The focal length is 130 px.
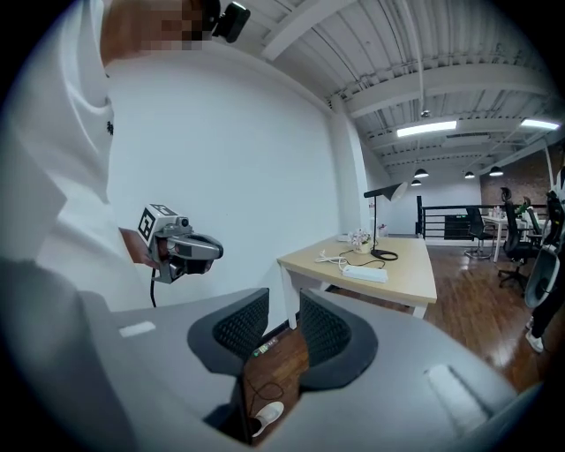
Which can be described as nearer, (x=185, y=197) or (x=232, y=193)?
(x=185, y=197)

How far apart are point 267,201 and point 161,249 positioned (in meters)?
0.85

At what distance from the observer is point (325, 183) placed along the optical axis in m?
1.56

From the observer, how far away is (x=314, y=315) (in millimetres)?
85

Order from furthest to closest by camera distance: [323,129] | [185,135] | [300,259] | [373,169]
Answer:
[373,169] > [323,129] > [300,259] > [185,135]

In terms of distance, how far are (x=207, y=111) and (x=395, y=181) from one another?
683.9cm

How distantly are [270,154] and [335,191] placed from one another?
109.2cm

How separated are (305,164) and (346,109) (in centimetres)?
153.6

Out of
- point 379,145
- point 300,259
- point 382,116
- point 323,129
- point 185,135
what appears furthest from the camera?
point 379,145

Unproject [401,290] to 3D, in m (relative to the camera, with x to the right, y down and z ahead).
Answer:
(0.498, 0.285, 0.423)

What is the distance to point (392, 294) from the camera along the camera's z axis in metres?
0.44

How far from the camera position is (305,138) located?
1.33 metres

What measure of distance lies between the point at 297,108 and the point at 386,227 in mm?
3856

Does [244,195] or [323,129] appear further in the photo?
[323,129]

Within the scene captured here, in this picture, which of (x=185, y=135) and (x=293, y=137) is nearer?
(x=185, y=135)

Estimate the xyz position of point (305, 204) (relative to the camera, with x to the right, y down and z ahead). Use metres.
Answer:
(0.207, -0.196, 1.301)

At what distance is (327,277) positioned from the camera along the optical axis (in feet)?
2.30

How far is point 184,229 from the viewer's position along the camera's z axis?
0.25m

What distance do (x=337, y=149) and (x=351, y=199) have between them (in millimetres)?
774

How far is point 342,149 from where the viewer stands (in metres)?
1.72

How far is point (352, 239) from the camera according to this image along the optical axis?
3.001 ft

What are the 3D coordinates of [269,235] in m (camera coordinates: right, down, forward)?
(-0.112, 0.087, 1.027)

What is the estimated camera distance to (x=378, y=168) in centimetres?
410.6
